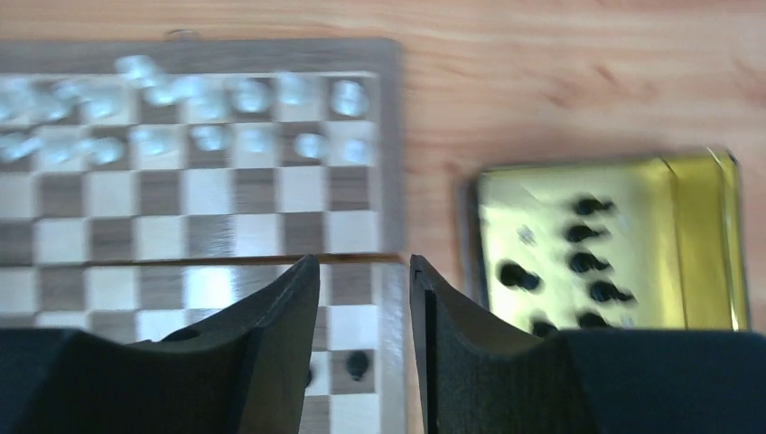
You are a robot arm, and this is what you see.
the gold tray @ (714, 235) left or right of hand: right
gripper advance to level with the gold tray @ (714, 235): 0.079 m
